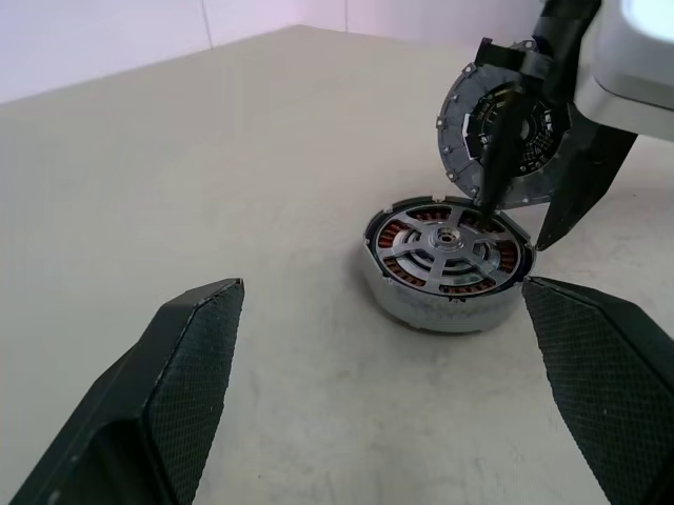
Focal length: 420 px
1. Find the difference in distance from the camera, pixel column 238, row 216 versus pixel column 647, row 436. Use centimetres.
22.8 centimetres
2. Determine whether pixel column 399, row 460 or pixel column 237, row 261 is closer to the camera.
pixel column 399, row 460
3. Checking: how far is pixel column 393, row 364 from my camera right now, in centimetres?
19.3 centimetres
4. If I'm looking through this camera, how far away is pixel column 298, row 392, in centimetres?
18.4 centimetres
